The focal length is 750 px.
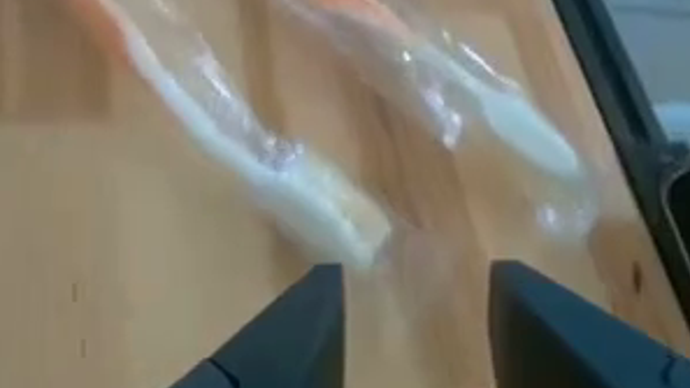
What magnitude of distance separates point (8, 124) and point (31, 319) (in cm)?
4.7

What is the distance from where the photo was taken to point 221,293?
0.552ft

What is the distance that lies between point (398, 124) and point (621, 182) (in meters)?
0.068

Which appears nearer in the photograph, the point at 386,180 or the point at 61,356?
the point at 61,356

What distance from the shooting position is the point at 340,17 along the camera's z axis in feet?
0.687

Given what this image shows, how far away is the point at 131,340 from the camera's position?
158 mm

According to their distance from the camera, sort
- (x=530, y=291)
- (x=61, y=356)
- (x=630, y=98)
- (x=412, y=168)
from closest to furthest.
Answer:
(x=530, y=291)
(x=61, y=356)
(x=412, y=168)
(x=630, y=98)

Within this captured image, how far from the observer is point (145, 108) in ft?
0.602

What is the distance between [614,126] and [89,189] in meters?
0.150

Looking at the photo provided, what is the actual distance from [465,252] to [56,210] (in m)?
0.097

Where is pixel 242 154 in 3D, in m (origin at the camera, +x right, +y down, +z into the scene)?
(-0.025, -0.010, 0.185)

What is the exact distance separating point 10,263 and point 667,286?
6.45 inches

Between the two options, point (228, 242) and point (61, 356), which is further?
point (228, 242)

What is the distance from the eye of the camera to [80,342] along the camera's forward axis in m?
0.155

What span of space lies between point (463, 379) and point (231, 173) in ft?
0.239

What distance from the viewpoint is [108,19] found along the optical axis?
0.627ft

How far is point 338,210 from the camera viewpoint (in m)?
0.184

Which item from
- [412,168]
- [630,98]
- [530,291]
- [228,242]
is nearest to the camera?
[530,291]

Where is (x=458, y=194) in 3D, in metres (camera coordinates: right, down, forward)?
(0.030, 0.000, 0.198)

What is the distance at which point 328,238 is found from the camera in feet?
0.593

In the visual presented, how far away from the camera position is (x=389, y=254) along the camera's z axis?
18.4 cm

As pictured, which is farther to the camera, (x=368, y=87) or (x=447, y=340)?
(x=368, y=87)

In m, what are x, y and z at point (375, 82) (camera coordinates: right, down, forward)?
(0.008, -0.031, 0.207)
